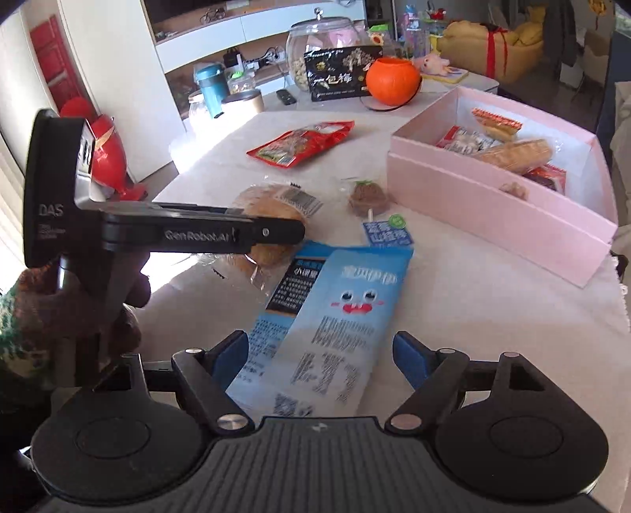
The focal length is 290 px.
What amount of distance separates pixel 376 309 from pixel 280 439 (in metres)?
0.129

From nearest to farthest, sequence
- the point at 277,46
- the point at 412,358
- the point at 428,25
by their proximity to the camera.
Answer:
1. the point at 412,358
2. the point at 277,46
3. the point at 428,25

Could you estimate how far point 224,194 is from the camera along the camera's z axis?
1.039 ft

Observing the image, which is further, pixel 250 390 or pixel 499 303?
pixel 499 303

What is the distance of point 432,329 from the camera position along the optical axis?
17.8 centimetres

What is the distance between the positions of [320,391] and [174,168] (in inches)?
71.29

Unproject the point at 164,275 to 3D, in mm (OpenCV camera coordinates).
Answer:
(-145, 10, 247)

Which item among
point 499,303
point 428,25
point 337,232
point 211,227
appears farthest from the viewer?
point 428,25

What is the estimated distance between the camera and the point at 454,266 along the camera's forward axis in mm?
207

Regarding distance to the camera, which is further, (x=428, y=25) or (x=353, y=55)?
(x=428, y=25)

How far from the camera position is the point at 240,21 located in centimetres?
134.9

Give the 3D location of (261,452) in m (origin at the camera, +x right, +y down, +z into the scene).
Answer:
(-0.011, 0.035, 0.045)

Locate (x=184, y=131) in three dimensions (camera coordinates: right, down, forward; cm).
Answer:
(-84.9, -83.9, 157.3)

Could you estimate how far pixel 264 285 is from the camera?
0.223 metres

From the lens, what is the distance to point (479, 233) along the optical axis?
8.56 inches

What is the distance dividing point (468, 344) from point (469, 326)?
1.3cm

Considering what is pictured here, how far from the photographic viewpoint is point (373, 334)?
164mm

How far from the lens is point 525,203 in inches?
6.71

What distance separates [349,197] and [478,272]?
0.131 metres

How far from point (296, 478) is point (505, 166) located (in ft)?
0.960

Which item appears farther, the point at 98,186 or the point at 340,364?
the point at 98,186

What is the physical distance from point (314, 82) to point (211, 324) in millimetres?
812

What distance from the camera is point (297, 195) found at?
0.229 meters
